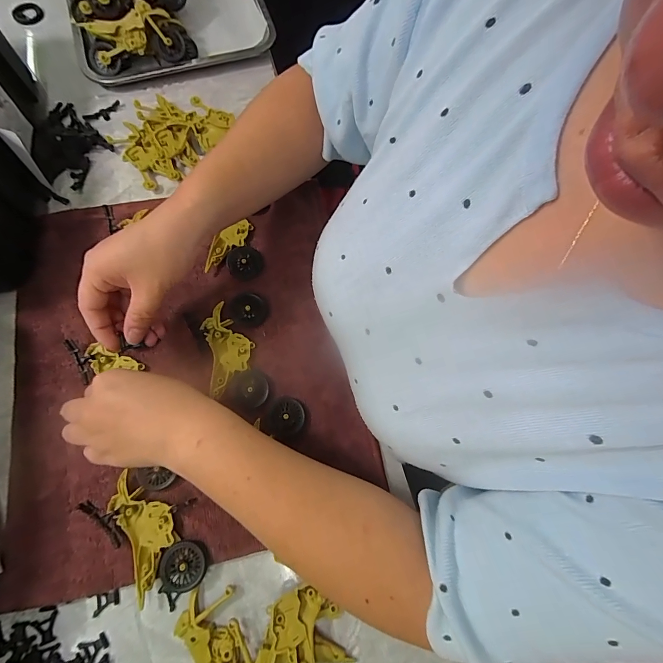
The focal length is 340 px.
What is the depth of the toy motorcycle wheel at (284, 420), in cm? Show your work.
Edge pixels: (262, 420), (306, 420)
True span ≈ 4.2 cm
Span in the image = 306 − 262 = 44 px
Depth = focal length × true span / span in the image = 340 × 4.2 / 44 = 32.5 cm
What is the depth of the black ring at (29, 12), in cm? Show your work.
Edge pixels: (11, 14), (44, 14)
True span ≈ 4.8 cm
Span in the image = 44 − 11 = 33 px
Depth = focal length × true span / span in the image = 340 × 4.8 / 33 = 49.5 cm
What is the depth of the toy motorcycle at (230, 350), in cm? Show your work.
Edge pixels: (214, 307), (225, 390)
True span ≈ 8.6 cm
Span in the image = √((225 − 214)² + (390 − 307)²) = 84 px
Depth = focal length × true span / span in the image = 340 × 8.6 / 84 = 34.8 cm
